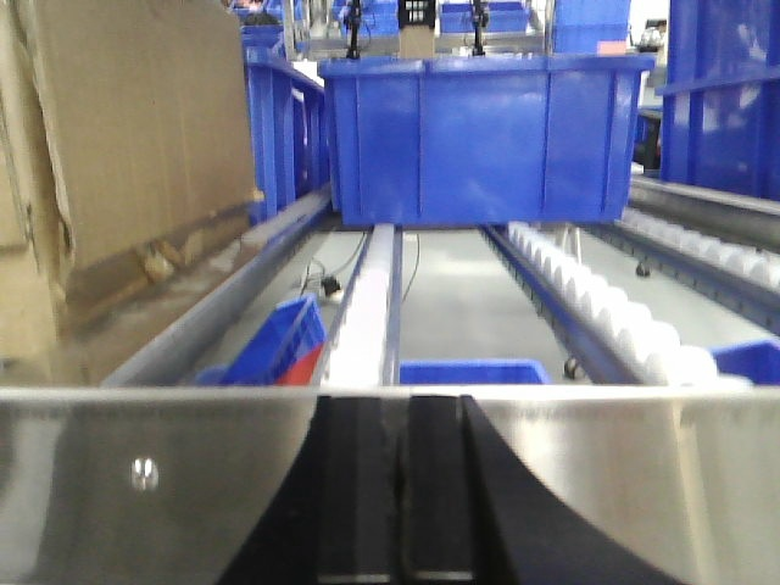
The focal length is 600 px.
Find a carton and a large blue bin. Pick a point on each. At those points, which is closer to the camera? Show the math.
Carton: at (133, 146), depth ≈ 31.8 cm
Large blue bin: at (480, 133), depth ≈ 66.1 cm
Comparison: 31.8 < 66.1
Closer to the camera: carton
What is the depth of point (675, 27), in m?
0.964
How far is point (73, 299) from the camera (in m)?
0.264
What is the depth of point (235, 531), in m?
0.174
